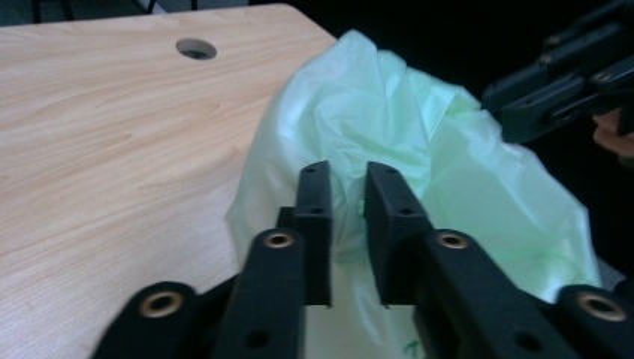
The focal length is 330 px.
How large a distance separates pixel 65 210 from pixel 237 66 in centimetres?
26.0

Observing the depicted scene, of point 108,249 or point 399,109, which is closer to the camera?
point 399,109

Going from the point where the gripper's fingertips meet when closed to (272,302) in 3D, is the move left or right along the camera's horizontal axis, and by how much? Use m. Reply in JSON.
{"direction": "left", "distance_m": 0.017}

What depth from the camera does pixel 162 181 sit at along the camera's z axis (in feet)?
0.904

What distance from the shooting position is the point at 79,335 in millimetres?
192

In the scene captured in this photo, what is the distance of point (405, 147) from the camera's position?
5.89 inches

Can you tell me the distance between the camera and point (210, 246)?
0.253 metres

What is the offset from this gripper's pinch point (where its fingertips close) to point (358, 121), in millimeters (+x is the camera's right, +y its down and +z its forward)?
(9, -34, 36)

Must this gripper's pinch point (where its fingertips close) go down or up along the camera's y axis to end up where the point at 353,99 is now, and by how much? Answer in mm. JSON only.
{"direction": "up", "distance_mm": 47}

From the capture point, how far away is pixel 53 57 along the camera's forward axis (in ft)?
1.066

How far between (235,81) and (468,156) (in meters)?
0.313

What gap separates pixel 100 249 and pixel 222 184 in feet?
0.341

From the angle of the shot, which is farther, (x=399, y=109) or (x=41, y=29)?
(x=41, y=29)

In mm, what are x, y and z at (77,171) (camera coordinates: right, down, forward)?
(-191, -7, 257)

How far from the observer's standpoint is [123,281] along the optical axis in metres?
0.217

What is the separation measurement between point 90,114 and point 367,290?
1.015ft

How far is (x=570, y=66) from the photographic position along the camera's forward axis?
7.05 inches

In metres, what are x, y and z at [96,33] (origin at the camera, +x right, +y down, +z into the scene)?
(-0.254, -0.168, 0.370)

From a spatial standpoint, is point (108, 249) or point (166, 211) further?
point (166, 211)

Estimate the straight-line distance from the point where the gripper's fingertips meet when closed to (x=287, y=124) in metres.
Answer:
0.047

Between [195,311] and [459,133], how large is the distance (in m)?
0.154

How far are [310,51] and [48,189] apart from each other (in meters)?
0.386

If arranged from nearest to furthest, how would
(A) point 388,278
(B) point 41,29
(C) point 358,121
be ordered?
(A) point 388,278 < (C) point 358,121 < (B) point 41,29

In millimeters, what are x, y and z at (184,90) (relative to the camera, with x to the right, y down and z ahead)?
(-146, -99, 356)

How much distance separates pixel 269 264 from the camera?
64 millimetres

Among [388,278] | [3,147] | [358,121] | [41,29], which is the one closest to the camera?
[388,278]

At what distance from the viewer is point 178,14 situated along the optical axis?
0.453m
